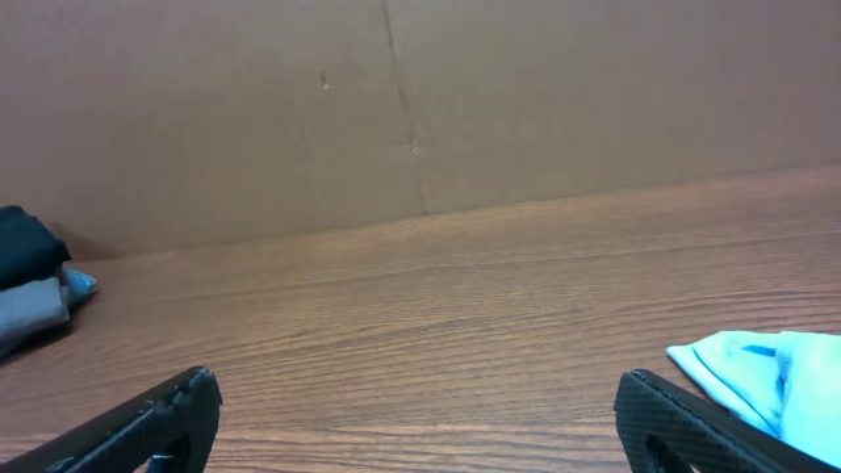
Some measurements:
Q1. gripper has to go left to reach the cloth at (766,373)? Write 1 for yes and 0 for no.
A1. 0

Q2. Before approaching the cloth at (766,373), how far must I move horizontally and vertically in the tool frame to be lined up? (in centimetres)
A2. right 21.9 and down 11.9

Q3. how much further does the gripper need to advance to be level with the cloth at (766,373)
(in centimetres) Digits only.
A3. 13.5

